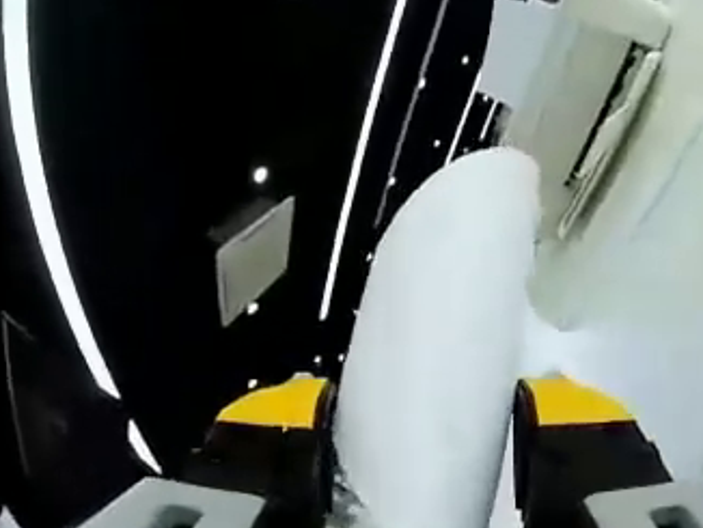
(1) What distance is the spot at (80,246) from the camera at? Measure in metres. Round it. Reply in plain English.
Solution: That's 2.4 m.
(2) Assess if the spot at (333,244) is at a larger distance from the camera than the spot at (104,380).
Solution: Yep.
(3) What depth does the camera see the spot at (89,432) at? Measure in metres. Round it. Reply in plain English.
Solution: Roughly 0.8 m from the viewpoint.
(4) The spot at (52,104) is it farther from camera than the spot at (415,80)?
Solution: Nope.
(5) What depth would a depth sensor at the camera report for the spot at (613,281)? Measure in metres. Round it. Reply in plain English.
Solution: The spot at (613,281) sits about 0.3 m away.
